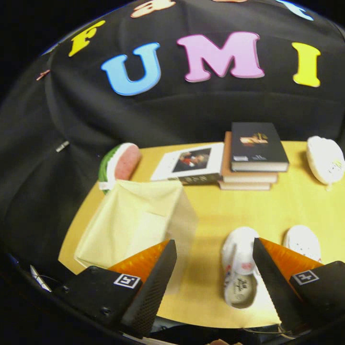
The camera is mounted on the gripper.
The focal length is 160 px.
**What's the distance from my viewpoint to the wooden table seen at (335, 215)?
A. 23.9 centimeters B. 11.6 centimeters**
A

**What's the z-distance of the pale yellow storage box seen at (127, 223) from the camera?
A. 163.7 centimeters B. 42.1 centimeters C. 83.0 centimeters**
B

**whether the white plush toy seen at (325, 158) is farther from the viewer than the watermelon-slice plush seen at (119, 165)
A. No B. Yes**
A

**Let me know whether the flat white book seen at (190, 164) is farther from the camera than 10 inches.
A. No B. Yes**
B

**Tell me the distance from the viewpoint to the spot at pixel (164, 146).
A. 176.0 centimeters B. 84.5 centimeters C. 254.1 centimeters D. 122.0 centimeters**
B

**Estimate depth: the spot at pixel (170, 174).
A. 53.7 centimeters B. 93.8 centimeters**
A

